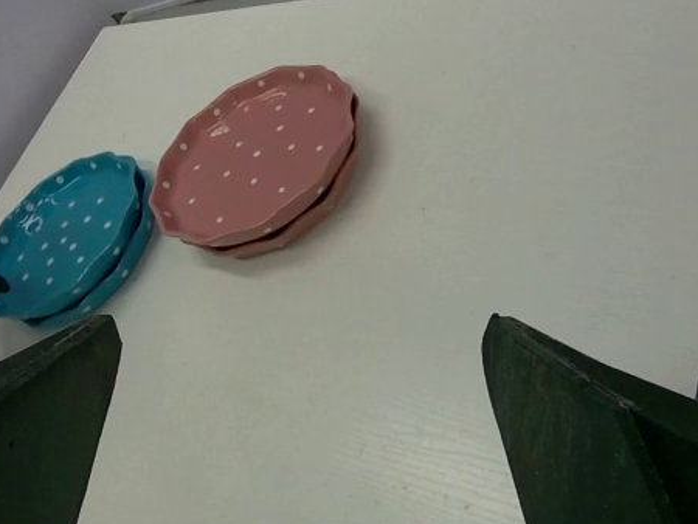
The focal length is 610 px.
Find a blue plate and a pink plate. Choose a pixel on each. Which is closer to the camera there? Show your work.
Blue plate: pixel (51, 248), depth ~ 60.0 cm
Pink plate: pixel (252, 160), depth ~ 52.1 cm
Depths: 52.1 < 60.0
Closer to the camera: pink plate
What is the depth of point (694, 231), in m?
0.342
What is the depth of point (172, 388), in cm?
47.3
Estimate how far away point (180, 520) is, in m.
0.411
